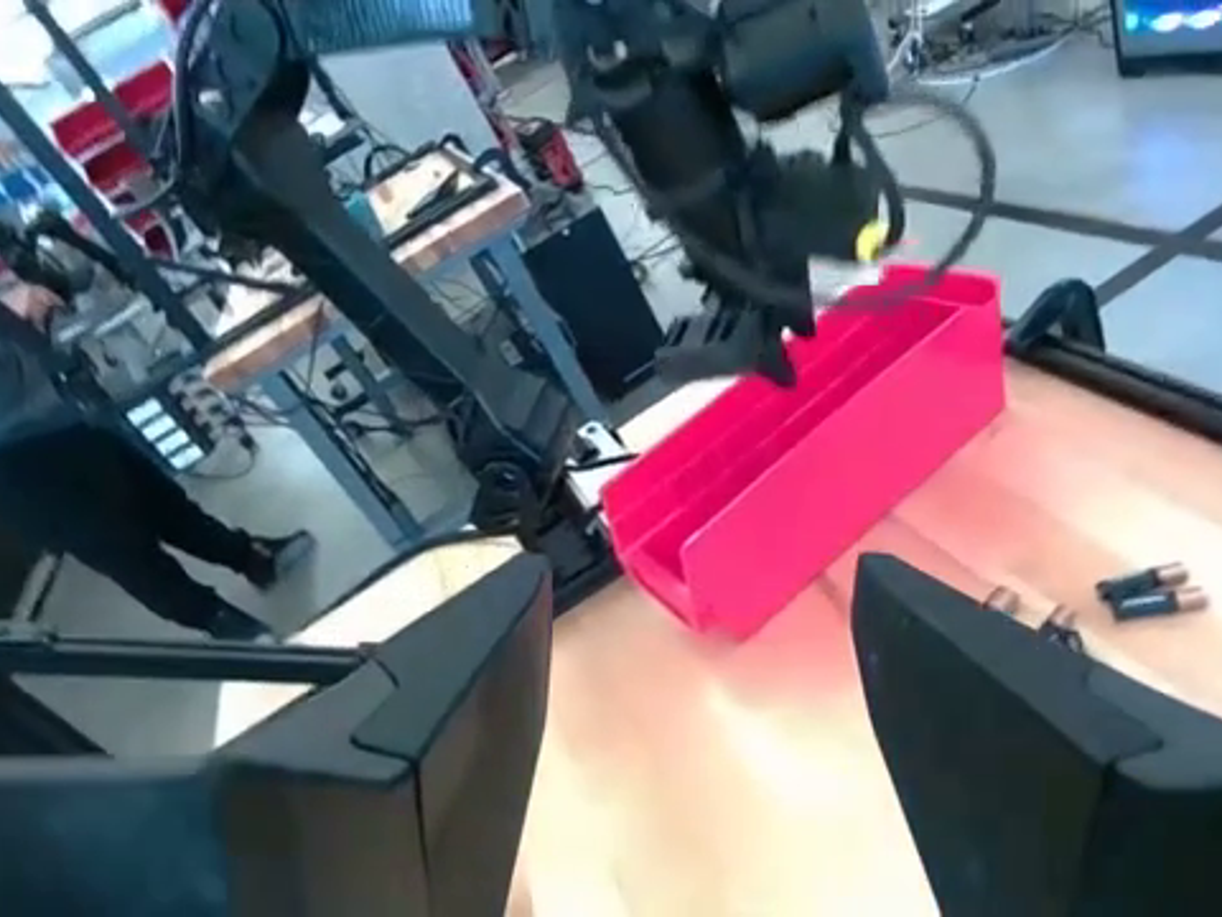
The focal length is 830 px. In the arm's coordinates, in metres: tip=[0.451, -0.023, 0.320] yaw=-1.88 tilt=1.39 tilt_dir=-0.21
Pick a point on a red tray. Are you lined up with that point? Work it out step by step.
Red tray: pixel (739, 508)
Where the gripper would land, going straight down: below the picture
Offset right in the picture ≈ -0.051 m
Offset up in the picture ≈ 0.317 m
Picture right, in the arm's axes = (cos(yaw), sin(yaw)) = (cos(-1.88), sin(-1.88)) = (-0.304, -0.953)
Picture up, in the arm's axes = (-sin(yaw), cos(yaw)) = (0.953, -0.304)
Move = offset right * picture right + offset up * picture up = -0.051 * (-0.304, -0.953) + 0.317 * (0.953, -0.304) = (0.318, -0.048) m
Goal = tip + move = (0.451, -0.023) + (0.318, -0.048) = (0.769, -0.071) m
Distance to move = sqrt(0.318^2 + (-0.048)^2) = 0.322 m
Lined up (within 0.02 m)? 0.322 >= 0.02, so no
